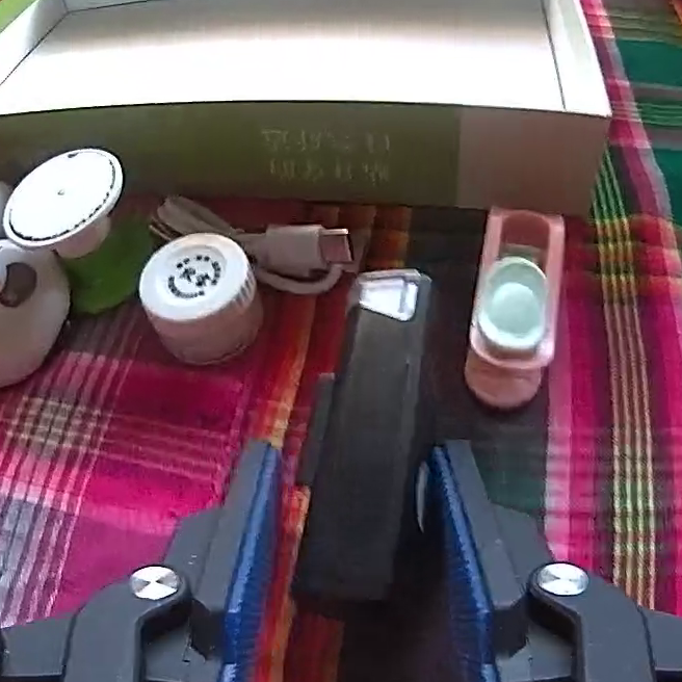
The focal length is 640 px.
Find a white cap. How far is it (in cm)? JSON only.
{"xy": [201, 303], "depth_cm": 14.0}
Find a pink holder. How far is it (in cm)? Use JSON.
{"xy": [519, 289], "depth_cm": 13.1}
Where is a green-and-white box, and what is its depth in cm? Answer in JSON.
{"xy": [386, 59], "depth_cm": 22.6}
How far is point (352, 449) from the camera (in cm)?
10.6
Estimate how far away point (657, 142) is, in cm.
18.9
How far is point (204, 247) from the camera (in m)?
0.151
